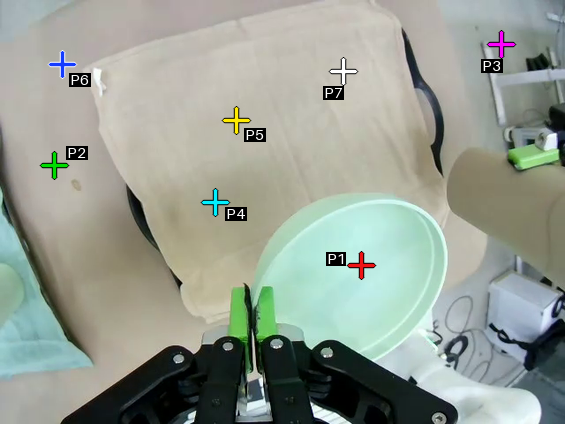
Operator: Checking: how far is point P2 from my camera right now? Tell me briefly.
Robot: Point P2 sits about 33.1 centimetres away.
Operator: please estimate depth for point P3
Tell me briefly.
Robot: Roughly 136.2 centimetres from the viewpoint.
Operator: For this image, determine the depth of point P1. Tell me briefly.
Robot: Around 17.7 centimetres.
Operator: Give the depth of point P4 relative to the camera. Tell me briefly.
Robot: It's about 38.2 centimetres away.
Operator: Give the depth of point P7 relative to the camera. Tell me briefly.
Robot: Maybe 38.7 centimetres.
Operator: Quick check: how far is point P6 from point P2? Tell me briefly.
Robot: Close to 13.0 centimetres.
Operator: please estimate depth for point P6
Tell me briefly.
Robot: Somewhere near 30.6 centimetres.
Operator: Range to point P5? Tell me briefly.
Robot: I'd say 36.9 centimetres.
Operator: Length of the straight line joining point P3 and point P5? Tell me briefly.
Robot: Straight line: 194.6 centimetres.
